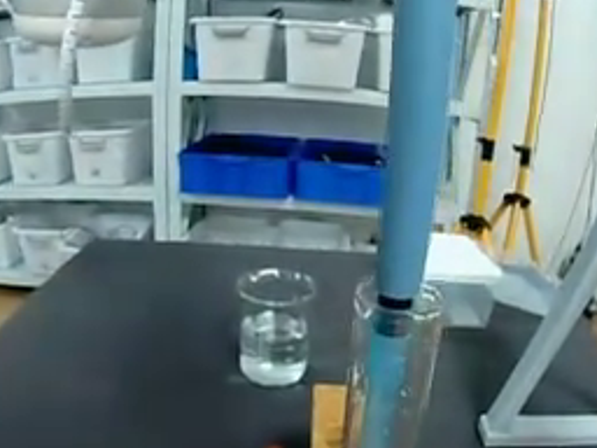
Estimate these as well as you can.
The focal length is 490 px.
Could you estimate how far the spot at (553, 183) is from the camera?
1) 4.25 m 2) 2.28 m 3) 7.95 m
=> 2
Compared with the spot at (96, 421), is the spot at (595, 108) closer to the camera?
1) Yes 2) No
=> 2
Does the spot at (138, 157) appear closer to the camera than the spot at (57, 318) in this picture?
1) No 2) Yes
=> 1
